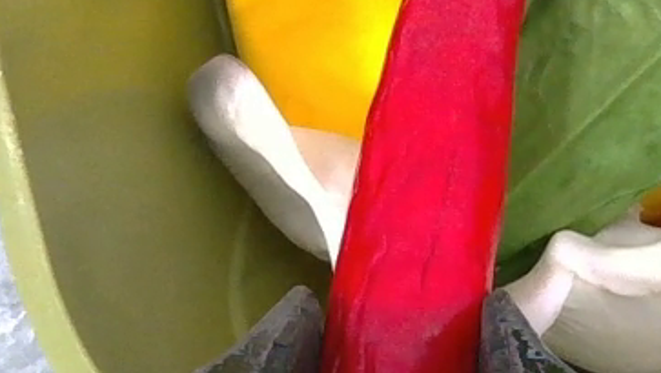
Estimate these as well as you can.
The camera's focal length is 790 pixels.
State how much farther from the camera pixel (184,310) is than pixel (6,84). In centimeters, please. Number only.

3.0

What depth would a depth sensor at the camera report for pixel (150,35) in centimeters? Number only.

20.4

Which one is more in the foreground, pixel (226,139) or pixel (339,357)?

pixel (339,357)

